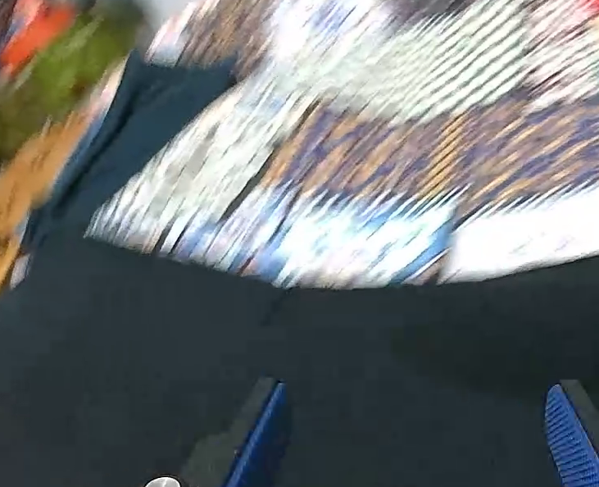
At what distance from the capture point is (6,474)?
23.8cm

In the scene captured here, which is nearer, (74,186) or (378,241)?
(378,241)

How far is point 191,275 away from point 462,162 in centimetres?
21.0

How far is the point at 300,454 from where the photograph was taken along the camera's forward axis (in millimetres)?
203

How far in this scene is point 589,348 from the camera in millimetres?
179

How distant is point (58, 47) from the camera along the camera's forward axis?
153.3cm

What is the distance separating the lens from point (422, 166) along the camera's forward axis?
39.0 cm

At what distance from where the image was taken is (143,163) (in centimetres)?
62.5

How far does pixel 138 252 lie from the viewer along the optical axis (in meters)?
0.353

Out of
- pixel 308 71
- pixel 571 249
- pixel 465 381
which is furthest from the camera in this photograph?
pixel 308 71

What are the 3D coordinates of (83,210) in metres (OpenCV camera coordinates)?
(-0.279, -0.044, 0.610)

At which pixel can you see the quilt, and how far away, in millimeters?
(390, 118), 464 millimeters

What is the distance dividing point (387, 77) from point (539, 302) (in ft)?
1.207

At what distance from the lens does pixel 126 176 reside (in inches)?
24.36

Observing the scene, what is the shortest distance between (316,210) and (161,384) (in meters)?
0.188

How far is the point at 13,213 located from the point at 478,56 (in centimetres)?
86.1

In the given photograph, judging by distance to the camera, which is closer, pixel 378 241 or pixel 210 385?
pixel 210 385

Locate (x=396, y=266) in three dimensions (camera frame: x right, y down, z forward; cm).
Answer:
(5.9, 1.4, 30.9)
